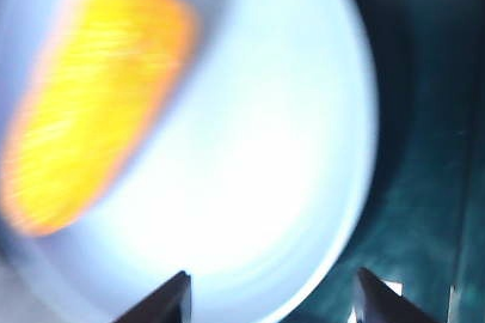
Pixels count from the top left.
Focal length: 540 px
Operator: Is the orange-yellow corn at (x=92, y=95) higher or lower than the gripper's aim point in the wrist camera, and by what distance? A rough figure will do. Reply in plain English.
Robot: Should be 2 cm up.
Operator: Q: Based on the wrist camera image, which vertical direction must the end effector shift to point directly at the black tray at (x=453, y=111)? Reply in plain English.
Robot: Direction: up.
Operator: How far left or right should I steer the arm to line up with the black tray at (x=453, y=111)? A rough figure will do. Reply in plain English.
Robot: From here, 6 cm right.
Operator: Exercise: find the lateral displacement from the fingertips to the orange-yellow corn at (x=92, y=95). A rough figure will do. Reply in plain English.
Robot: Just about 7 cm left.
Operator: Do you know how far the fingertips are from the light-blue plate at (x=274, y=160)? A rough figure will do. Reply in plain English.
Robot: The light-blue plate at (x=274, y=160) is 11 cm away.
